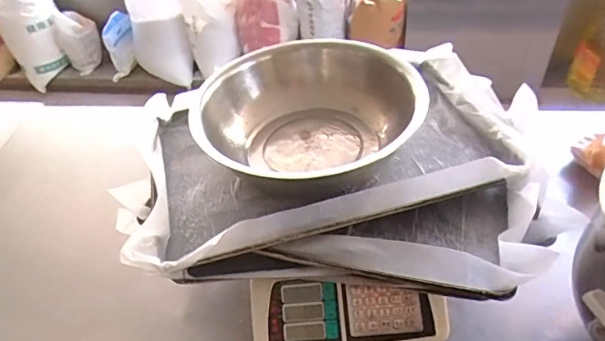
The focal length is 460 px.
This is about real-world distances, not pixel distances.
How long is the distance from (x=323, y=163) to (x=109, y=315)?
52.6 centimetres

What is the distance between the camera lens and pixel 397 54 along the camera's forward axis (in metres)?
0.980

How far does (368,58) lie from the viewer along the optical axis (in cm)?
88.6

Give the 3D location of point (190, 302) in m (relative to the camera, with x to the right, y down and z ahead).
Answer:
(-0.224, 0.263, 0.918)

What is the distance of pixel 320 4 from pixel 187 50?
915 mm

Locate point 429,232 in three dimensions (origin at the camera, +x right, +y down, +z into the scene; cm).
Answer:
(20.2, 9.8, 72.7)

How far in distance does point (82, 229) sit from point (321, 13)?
172.4cm

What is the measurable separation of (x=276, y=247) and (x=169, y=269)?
156 millimetres

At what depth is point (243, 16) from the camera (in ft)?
8.680

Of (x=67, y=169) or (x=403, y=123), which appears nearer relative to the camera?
(x=403, y=123)

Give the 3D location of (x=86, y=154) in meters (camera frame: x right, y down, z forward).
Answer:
(-0.598, -0.044, 1.269)

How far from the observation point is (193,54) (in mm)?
2828

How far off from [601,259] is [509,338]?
0.235 metres

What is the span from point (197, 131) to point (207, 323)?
384mm

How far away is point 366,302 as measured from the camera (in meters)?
0.793

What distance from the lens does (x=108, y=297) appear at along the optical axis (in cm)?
93.7

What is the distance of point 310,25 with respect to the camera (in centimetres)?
252.6

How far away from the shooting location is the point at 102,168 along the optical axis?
47.94 inches

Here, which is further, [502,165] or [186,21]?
[186,21]

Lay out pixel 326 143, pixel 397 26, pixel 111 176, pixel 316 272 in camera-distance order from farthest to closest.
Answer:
pixel 397 26 > pixel 111 176 > pixel 326 143 > pixel 316 272

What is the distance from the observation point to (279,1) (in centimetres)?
248.1

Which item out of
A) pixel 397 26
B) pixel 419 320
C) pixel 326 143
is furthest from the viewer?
pixel 397 26

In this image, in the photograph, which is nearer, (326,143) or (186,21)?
(326,143)
